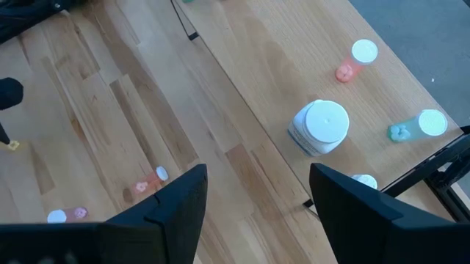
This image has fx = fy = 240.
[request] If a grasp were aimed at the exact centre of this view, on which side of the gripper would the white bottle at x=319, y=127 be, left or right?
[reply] right
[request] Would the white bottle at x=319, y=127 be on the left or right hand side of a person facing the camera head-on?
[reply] left
